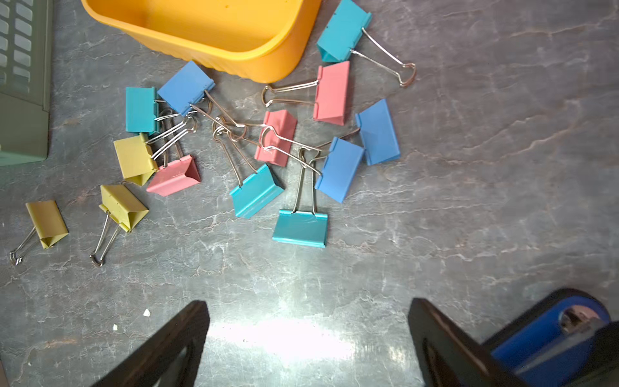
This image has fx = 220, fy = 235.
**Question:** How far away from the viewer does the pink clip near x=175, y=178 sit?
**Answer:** 0.240 m.

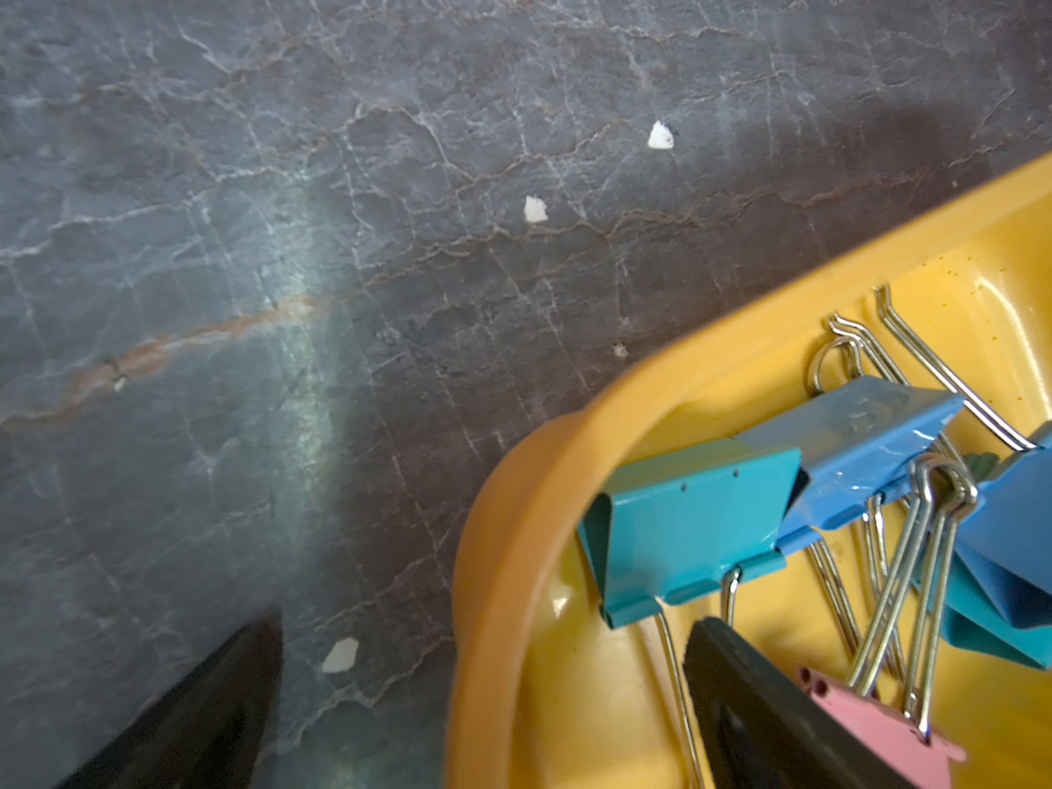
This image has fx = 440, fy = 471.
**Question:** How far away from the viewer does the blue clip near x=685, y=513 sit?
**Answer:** 0.098 m.

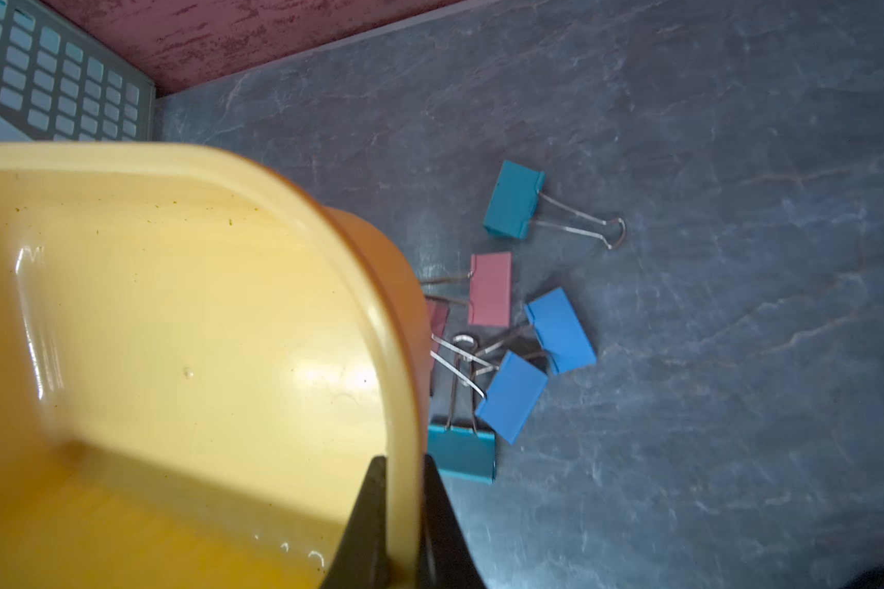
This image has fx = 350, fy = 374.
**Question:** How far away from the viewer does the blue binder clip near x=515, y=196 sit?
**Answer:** 0.270 m.

